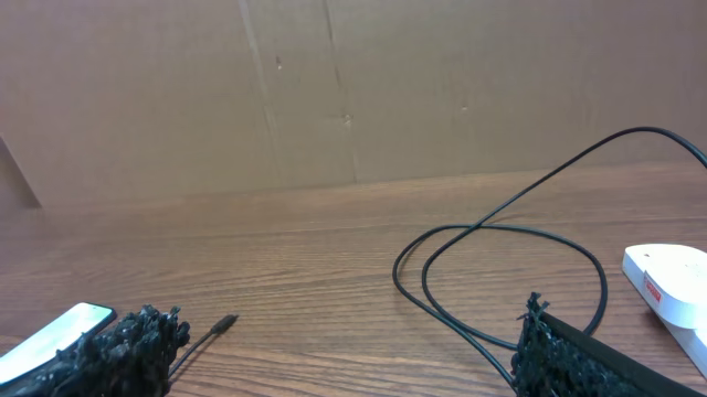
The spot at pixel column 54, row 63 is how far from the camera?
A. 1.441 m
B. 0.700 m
B.

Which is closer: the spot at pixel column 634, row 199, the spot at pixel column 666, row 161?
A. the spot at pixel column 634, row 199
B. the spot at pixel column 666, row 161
A.

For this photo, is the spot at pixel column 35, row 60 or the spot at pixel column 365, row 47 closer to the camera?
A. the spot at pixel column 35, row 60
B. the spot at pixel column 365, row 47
B.

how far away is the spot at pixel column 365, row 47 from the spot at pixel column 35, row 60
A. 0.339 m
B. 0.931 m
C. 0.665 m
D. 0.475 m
C.

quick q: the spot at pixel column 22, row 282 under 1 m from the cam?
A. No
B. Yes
B.

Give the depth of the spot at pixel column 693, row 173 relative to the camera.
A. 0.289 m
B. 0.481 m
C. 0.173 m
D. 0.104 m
B.

